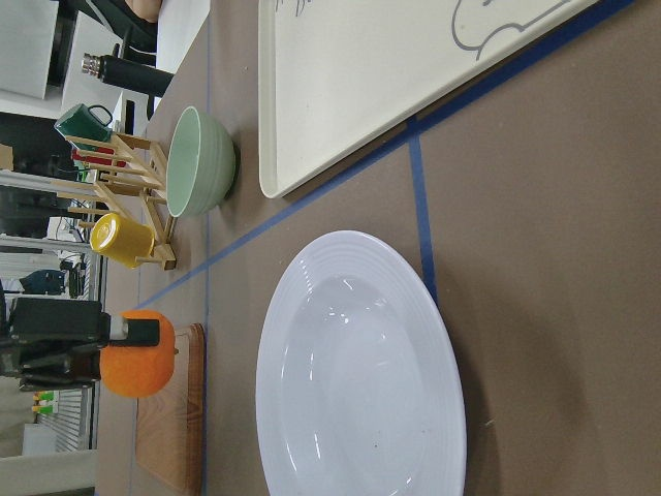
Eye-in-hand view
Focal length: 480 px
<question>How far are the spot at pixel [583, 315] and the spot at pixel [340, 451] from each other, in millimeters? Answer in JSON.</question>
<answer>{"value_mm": 198}</answer>
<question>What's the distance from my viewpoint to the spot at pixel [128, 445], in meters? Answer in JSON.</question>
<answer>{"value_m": 0.906}</answer>
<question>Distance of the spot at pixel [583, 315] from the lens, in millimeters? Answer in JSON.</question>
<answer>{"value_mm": 214}</answer>
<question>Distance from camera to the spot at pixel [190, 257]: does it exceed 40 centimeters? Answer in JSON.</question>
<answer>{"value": true}</answer>
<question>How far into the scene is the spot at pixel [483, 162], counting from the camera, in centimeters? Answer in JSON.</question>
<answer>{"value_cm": 26.9}</answer>
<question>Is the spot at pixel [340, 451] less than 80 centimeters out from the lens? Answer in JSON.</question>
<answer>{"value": true}</answer>
